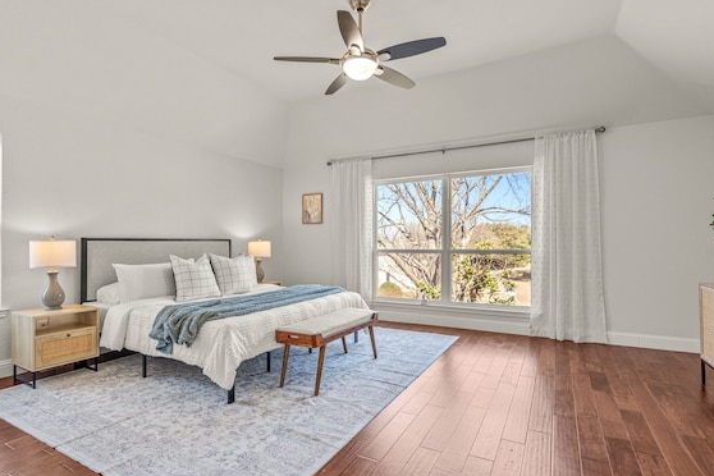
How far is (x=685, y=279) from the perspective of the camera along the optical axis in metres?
4.38

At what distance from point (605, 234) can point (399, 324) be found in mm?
2760

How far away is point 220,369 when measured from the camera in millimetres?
2820

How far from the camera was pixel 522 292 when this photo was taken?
5.23 meters

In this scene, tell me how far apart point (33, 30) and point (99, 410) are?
3022mm

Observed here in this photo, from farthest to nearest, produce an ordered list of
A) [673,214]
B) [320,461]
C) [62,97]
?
[673,214], [62,97], [320,461]

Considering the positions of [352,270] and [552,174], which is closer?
[552,174]

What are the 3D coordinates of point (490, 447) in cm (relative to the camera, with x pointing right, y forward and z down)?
(76, 231, 120)

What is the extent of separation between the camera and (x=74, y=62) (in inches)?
137

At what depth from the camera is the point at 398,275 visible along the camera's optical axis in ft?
19.8

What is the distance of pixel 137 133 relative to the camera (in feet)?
14.6

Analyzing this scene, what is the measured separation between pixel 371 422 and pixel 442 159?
12.9 ft

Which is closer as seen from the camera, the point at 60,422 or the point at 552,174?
the point at 60,422

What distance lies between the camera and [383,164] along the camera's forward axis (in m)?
6.02

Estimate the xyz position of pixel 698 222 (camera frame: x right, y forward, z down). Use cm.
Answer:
(357, 434, -17)

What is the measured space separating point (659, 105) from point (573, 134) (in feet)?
2.64

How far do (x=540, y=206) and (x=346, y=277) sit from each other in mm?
2874

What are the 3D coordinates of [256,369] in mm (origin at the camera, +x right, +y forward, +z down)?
(-927, 3598, 1205)

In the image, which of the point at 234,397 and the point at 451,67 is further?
the point at 451,67

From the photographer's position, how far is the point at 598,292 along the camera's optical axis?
4.66 metres

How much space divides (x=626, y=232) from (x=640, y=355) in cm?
133

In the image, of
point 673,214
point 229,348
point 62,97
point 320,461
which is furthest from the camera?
point 673,214

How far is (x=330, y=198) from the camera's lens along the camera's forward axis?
6365 millimetres
